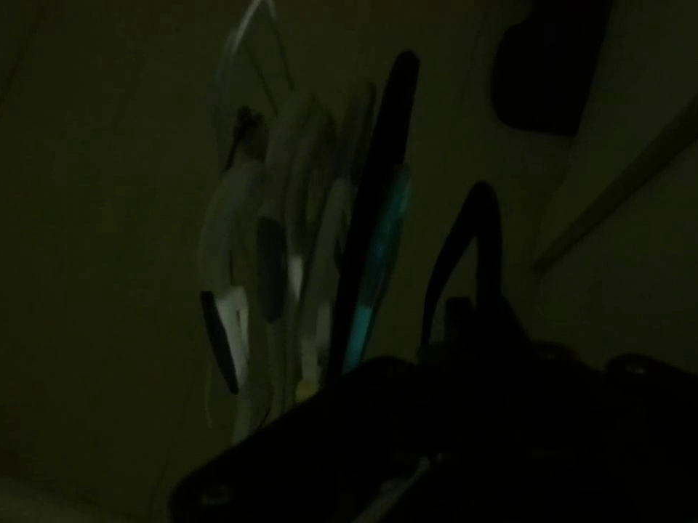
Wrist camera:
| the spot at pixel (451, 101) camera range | 0.751m |
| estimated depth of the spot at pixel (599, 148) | 0.473m |
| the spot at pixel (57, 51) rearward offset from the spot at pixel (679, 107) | 0.571m |
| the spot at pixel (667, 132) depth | 0.302m |
